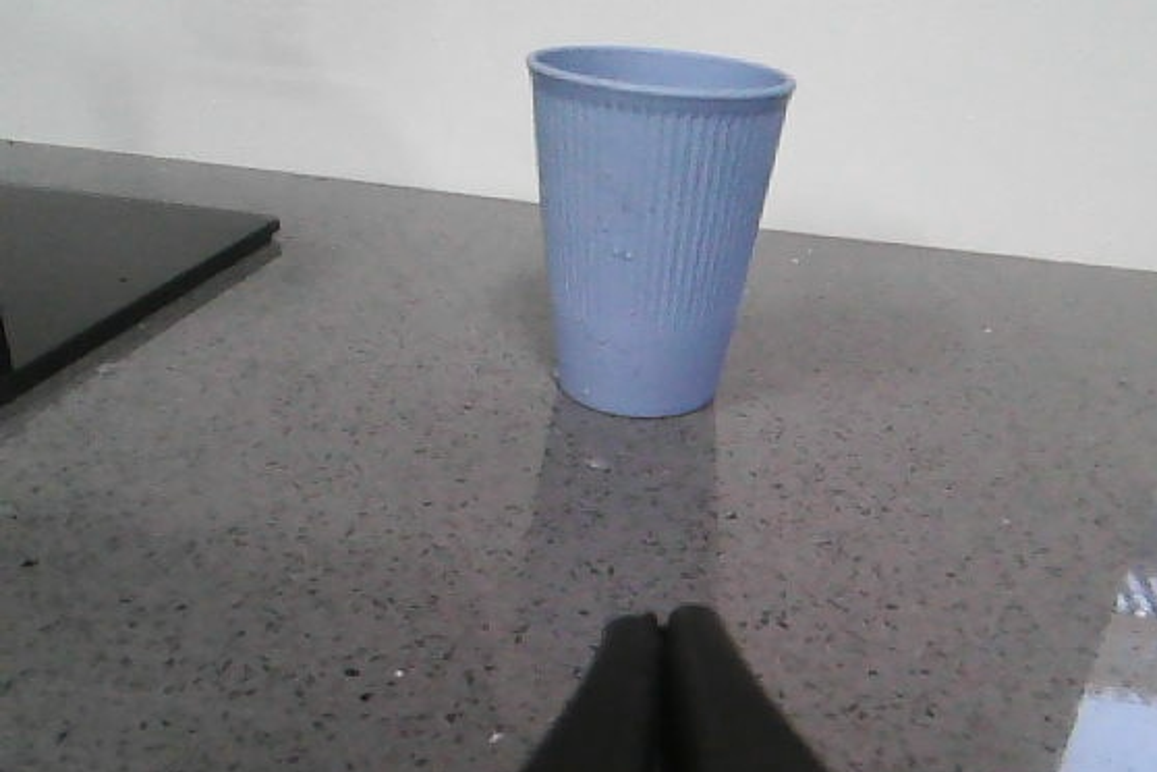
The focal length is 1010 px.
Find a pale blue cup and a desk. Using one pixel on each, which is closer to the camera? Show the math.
Pale blue cup: pixel (658, 225), depth ≈ 29.4 cm
Desk: pixel (314, 555), depth ≈ 25.2 cm
Compare the depths: 25.2 < 29.4
Closer to the camera: desk
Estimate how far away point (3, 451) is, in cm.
28.3
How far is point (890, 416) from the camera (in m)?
0.355
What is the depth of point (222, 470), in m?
0.285
